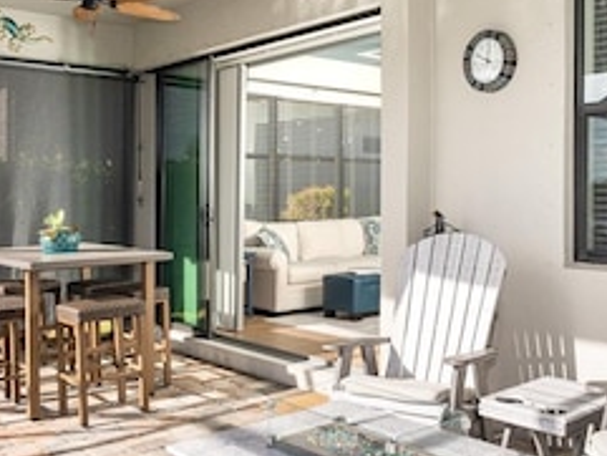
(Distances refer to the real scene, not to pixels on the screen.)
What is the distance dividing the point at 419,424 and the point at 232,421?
2.18 m

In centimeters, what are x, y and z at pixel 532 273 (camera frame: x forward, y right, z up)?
(394, 120, -23)

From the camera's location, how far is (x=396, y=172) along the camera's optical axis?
14.5ft

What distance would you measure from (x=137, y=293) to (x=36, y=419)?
37.3 inches

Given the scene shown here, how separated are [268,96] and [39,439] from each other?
16.3 ft

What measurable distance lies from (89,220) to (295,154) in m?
2.60

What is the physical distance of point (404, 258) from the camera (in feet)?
13.1

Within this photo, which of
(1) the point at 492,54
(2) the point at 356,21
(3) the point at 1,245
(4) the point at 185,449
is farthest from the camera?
(3) the point at 1,245

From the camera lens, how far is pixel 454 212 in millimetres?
4326

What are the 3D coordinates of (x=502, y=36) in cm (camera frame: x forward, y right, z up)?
(401, 106, 102)

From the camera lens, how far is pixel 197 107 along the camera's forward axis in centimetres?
665

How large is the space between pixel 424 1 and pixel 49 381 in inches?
141

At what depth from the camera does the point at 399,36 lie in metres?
4.38

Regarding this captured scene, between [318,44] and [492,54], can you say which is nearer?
[492,54]

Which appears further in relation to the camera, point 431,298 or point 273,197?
point 273,197

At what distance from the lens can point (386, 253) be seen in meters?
4.48

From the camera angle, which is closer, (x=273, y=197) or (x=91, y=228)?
(x=91, y=228)

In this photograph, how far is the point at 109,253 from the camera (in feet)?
16.9

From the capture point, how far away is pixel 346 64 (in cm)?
895

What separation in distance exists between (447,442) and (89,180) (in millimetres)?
5407

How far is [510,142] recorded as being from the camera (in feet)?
13.2

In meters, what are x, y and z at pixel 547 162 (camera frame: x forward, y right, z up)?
(3.84, 1.25, 0.34)

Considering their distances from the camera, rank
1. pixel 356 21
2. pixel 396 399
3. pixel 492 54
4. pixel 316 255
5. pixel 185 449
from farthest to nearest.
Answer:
pixel 316 255
pixel 356 21
pixel 492 54
pixel 396 399
pixel 185 449
